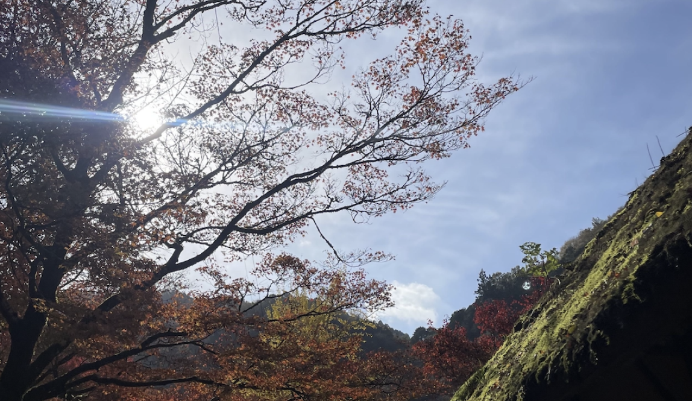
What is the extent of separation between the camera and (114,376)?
8.36 m

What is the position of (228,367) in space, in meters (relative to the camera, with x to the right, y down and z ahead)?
(-2.12, 3.00, 7.66)

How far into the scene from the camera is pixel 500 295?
3206 cm

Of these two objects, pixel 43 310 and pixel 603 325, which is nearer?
pixel 603 325

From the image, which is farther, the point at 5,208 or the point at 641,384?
the point at 5,208

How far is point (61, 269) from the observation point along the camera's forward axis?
23.4ft

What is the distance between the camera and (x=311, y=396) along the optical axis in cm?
850

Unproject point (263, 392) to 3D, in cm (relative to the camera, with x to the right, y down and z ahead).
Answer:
(-153, 354, 787)

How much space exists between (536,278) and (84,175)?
16.7 metres

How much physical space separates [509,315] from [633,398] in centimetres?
1268

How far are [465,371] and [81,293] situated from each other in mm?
10711

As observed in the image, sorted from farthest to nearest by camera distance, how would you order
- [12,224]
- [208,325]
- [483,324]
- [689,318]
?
[483,324]
[208,325]
[12,224]
[689,318]

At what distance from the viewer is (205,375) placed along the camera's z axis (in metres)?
7.78

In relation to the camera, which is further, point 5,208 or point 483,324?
point 483,324

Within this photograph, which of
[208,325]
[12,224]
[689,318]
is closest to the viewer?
[689,318]

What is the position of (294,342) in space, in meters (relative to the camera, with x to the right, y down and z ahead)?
(-1.08, 2.99, 8.95)

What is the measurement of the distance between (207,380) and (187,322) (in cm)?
109

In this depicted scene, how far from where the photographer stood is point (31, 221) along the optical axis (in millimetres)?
6520

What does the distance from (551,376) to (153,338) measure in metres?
7.07

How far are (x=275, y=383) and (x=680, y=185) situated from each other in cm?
723

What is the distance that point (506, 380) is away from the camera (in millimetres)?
2910

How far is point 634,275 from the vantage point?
220 centimetres

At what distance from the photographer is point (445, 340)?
13.1 metres
